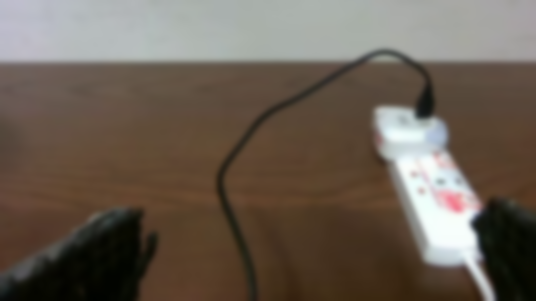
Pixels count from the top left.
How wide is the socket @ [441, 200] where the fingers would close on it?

Around 0.066 m.

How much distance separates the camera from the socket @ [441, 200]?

Around 0.297 m.

